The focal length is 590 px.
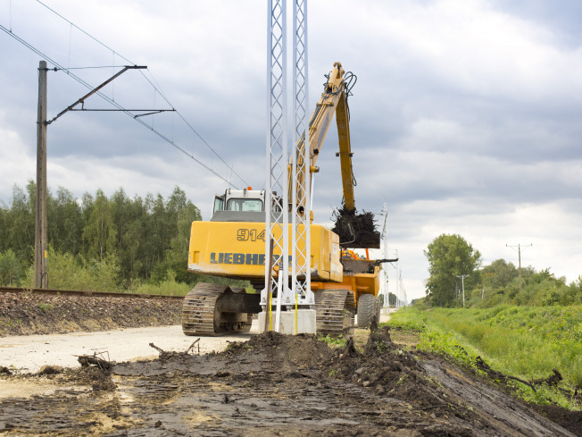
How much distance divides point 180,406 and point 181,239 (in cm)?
5418

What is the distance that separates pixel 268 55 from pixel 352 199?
8.31 m

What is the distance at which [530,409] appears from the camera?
930cm

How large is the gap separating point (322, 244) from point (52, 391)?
845cm

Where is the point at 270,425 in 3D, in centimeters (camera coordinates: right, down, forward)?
(-14, 144, 410)

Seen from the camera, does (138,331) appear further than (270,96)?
Yes

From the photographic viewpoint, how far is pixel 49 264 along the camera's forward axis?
97.5 ft

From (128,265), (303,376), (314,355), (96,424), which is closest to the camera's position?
(96,424)

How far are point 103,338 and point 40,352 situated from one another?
12.5ft

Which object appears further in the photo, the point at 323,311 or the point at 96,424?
the point at 323,311

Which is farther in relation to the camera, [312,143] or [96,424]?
[312,143]

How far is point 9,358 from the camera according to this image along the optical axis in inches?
326

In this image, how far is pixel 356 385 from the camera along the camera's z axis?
6054 mm

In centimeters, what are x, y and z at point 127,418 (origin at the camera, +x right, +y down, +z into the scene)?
(-117, 143, 422)

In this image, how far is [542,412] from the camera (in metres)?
9.87

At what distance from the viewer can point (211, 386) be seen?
586 cm

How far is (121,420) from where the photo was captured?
163 inches

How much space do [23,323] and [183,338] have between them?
3.91 m

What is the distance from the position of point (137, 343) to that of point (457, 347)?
681cm

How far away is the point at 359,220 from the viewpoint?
19.7 metres

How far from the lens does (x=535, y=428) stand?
7481 mm

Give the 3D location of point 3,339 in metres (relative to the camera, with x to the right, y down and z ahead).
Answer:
(-5.88, 2.46, 12.01)

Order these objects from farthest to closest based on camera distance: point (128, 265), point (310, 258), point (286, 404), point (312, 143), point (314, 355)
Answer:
point (128, 265)
point (312, 143)
point (310, 258)
point (314, 355)
point (286, 404)
